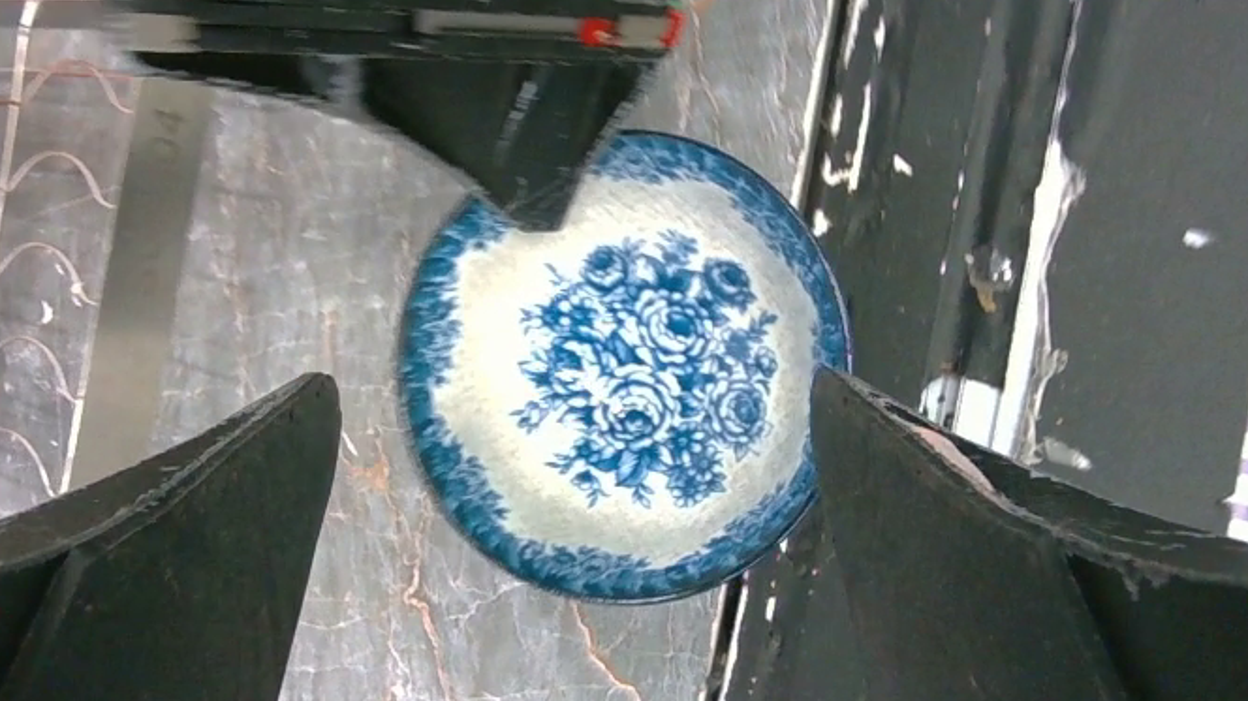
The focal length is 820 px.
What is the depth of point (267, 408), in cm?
12.1
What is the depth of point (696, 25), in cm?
26.7
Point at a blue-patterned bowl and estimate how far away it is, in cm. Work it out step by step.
Location: (621, 339)
Opposite edges: (421, 467), (834, 286)
Span in pixels = sqrt((834 - 421)**2 + (467 - 286)**2) = 451 px
Physical span ~ 11.9 cm
Depth = focal length * physical span / span in pixels = 820 * 11.9 / 451 = 21.6 cm
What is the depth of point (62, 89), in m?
0.393
